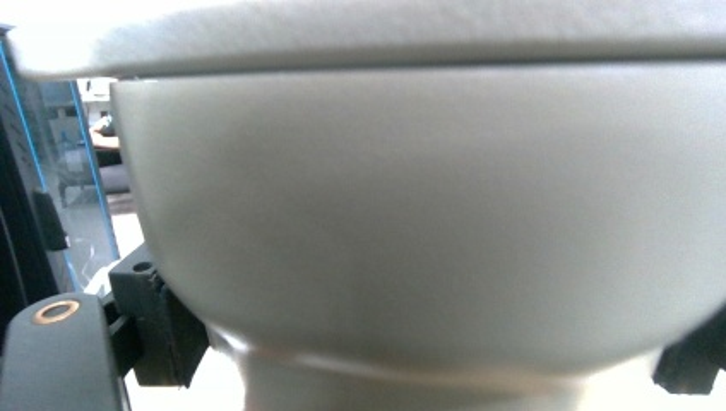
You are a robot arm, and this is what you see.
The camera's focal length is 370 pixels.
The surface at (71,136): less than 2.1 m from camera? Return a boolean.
True
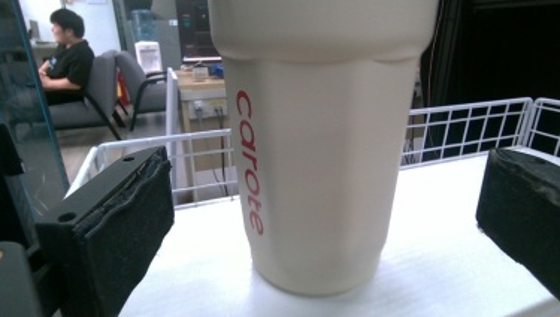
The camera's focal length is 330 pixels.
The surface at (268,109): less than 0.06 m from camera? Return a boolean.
False
